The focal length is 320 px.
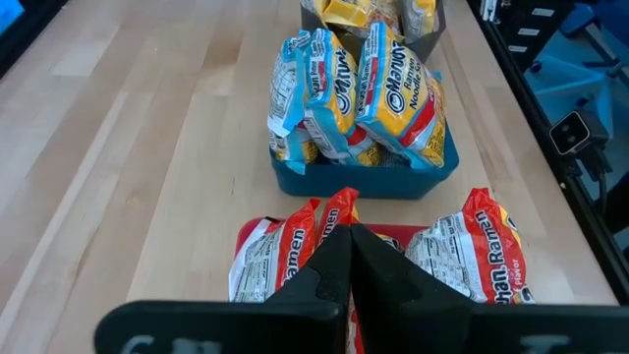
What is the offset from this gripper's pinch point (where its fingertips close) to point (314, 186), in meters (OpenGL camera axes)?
(-0.014, 0.013, -0.213)

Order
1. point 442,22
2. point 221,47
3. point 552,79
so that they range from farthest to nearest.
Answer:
point 552,79 > point 221,47 > point 442,22

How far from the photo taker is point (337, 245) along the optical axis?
0.086 m

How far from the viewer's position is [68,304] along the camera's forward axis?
0.878 feet

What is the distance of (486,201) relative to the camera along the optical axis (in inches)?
8.40

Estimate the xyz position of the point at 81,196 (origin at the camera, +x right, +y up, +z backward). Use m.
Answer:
(-0.243, -0.016, -0.324)

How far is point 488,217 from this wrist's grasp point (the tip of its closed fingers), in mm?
142

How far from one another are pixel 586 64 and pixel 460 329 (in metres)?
2.866

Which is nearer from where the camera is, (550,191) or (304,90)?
(304,90)

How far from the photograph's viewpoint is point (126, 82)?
0.421 m

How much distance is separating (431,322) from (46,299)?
1.124ft

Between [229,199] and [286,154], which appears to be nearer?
[286,154]

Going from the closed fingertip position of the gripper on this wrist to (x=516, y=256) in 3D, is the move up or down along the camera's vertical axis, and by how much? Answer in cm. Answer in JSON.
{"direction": "down", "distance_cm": 2.7}

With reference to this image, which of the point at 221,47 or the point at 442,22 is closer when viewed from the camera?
the point at 442,22

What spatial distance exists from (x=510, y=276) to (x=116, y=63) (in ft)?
1.703

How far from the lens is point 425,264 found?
0.201m

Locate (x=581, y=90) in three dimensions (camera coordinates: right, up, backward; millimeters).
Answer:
(1482, 502, -1768)

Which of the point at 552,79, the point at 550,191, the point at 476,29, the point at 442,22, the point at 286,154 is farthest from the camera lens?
the point at 552,79

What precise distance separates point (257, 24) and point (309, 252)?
0.458m

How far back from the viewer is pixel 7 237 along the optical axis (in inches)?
11.56

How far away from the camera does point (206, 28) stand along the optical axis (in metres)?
0.507

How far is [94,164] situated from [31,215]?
2.89 inches

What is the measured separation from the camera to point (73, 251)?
292mm

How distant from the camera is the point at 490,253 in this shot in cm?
19.5

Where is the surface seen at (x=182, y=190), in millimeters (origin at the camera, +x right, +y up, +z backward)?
(-145, -11, -339)

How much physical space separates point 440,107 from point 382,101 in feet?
0.278

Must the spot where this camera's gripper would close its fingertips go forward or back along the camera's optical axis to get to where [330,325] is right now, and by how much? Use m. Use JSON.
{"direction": "back", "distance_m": 0.074}
